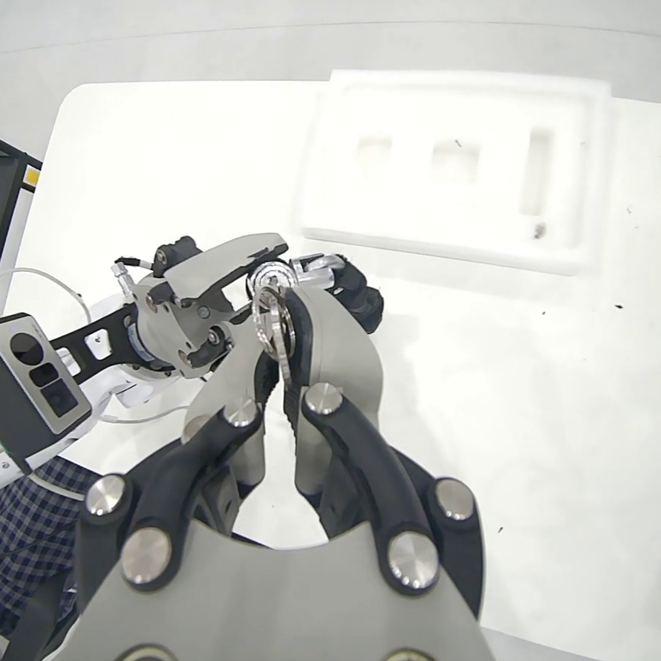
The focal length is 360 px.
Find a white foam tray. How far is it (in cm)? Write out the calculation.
Location: (454, 248)
Edge pixels: (314, 151), (603, 180)
Size in pixels = √((603 - 314)² + (180 - 151)²) = 290 px
Physical size ≈ 31.6 cm
Depth = focal length · physical size / size in pixels = 360 · 31.6 / 290 = 39.2 cm
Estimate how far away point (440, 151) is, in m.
0.398
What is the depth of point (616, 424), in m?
0.346
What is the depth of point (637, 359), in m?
0.347
